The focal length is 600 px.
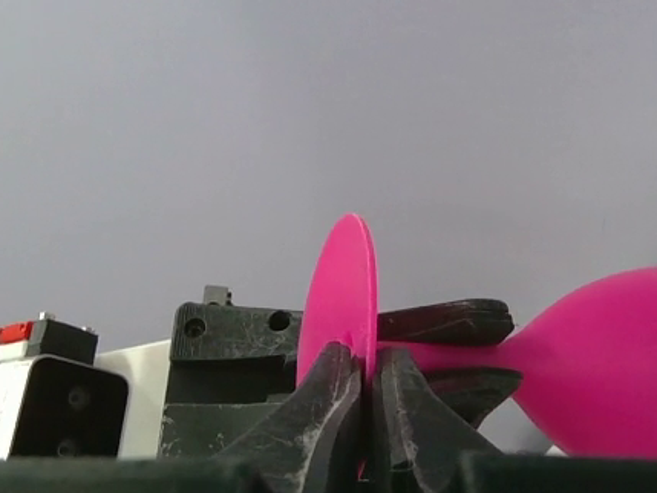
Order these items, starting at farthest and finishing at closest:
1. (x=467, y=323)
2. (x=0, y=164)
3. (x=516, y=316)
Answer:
(x=516, y=316) > (x=0, y=164) > (x=467, y=323)

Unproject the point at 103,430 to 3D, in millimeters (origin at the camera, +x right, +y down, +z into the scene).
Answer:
(-82, 68, 223)

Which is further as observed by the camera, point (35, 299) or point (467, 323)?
point (35, 299)

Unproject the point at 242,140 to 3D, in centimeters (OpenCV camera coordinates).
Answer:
(-8.0, -10.1, 58.7)

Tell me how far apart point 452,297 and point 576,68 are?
27.2cm

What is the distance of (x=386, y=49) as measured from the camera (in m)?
0.565

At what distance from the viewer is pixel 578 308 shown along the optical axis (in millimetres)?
178

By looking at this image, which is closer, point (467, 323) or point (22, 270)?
point (467, 323)

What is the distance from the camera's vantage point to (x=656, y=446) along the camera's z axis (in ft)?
0.522

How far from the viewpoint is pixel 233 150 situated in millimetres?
591

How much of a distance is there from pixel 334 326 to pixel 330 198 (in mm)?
459

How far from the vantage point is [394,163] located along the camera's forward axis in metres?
0.607

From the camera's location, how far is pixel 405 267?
2.139 ft

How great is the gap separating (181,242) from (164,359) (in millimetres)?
407

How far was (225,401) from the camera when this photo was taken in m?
0.209

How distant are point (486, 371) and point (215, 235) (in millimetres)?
491

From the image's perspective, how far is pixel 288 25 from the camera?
551 mm

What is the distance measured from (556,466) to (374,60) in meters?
0.568

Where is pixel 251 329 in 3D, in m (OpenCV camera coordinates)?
(-0.027, 0.030, 0.214)

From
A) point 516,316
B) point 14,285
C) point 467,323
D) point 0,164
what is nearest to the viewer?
point 467,323

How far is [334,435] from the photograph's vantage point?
85 mm

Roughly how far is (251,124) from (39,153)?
199 mm
